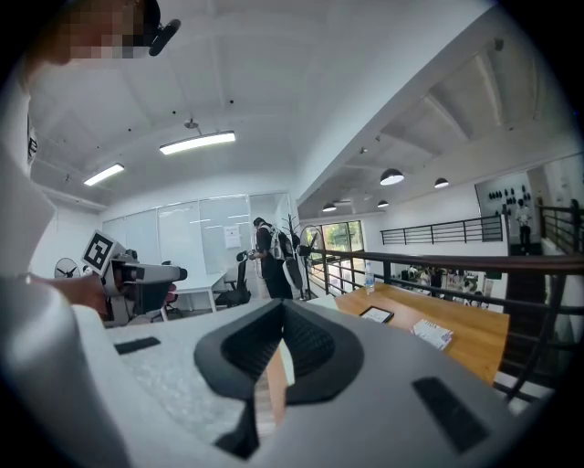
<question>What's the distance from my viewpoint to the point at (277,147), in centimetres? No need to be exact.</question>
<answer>302</answer>
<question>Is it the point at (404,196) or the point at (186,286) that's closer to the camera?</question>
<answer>point at (186,286)</answer>
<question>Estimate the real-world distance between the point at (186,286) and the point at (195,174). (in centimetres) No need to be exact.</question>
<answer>232</answer>
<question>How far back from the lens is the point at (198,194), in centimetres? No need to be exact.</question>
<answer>262</answer>
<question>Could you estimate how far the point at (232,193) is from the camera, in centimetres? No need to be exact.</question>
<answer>280</answer>
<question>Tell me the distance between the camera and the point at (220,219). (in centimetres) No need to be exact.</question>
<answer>276</answer>
